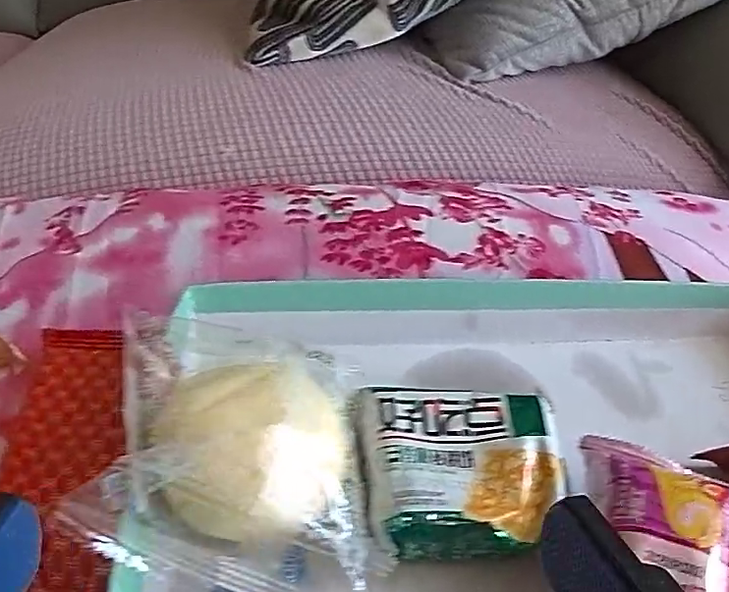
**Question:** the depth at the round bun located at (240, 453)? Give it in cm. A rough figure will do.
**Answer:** 15 cm.

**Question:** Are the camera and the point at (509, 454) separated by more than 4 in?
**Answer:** Yes.

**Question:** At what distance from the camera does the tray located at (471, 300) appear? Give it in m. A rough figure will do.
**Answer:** I'd estimate 0.24 m.

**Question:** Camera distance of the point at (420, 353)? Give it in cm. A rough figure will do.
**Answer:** That's 24 cm.

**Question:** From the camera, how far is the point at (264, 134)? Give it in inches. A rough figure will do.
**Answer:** Around 15 in.

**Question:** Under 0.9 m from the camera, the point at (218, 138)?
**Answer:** Yes.

